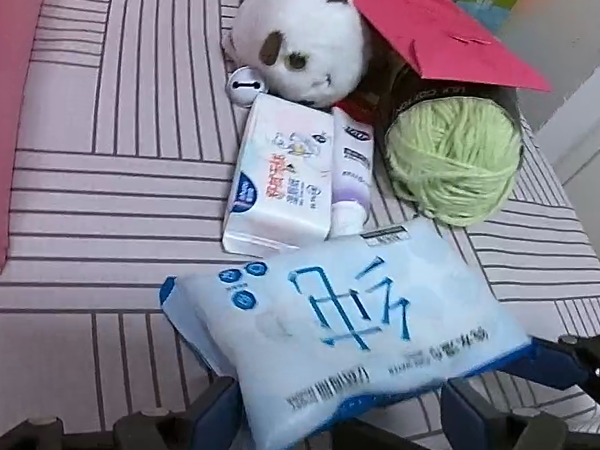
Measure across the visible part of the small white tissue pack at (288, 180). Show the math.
Physical size ≈ 4.3 cm
Edges: (236, 170), (330, 189)
Size in the image = √((330 − 236)² + (189 − 170)²) = 96 px
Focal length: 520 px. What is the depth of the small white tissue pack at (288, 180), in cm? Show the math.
Depth = focal length × physical size ÷ size in the image = 520 × 4.3 ÷ 96 = 23.3 cm
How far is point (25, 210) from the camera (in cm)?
17.8
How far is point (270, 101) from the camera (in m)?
0.244
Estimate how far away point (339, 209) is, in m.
0.234
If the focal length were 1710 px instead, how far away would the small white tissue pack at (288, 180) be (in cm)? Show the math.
Depth = focal length × physical size ÷ size in the image = 1710 × 4.3 ÷ 96 = 76.6 cm
